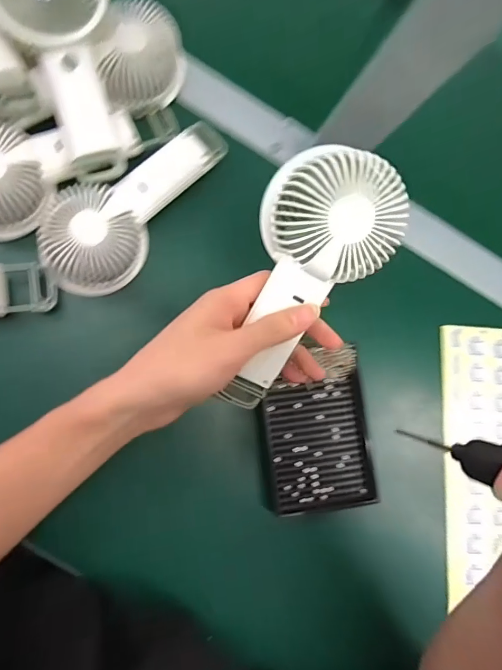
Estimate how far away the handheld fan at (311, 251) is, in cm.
27.4
